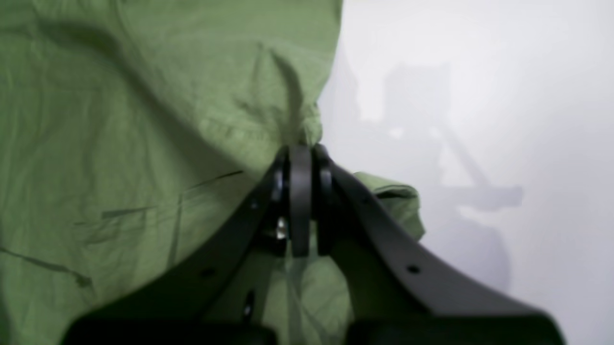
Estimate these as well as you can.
Prompt: How far are point (559, 240) and point (563, 58) from each other?
a: 48.6 centimetres b: 21.3 centimetres c: 32.2 centimetres d: 14.1 centimetres
Response: d

Prompt: How far are point (595, 126) and point (596, 178) from each other?
a: 4.0 centimetres b: 6.4 centimetres
Response: a

Prompt: How far are point (460, 172) and point (572, 174) from each other?
a: 4.2 centimetres b: 8.4 centimetres
Response: b

Prompt: What's the depth of point (596, 178) in this frame?
a: 19.8 centimetres b: 42.5 centimetres c: 91.2 centimetres d: 195.6 centimetres
Response: a

